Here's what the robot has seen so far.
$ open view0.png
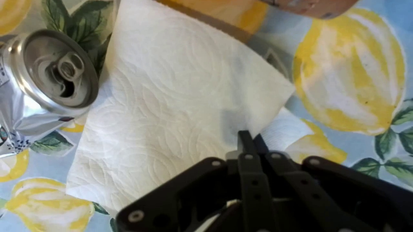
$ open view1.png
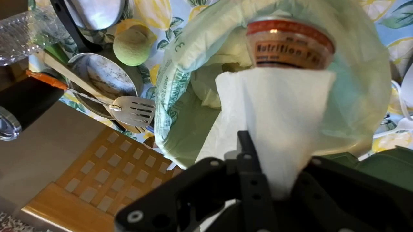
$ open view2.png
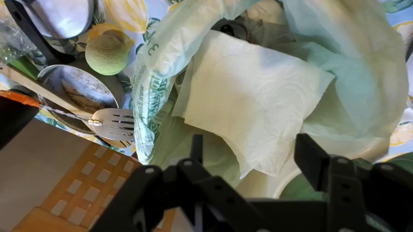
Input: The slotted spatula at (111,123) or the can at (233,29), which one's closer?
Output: The can
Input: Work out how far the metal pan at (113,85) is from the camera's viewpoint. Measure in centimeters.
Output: 44.9 centimeters
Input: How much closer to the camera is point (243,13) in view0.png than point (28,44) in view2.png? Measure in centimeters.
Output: 27.3 centimeters
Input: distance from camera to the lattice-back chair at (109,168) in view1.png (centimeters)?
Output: 80.8 centimeters
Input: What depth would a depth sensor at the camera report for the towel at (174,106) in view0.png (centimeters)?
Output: 17.4 centimeters
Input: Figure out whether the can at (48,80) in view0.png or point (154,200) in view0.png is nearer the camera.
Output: Point (154,200) in view0.png
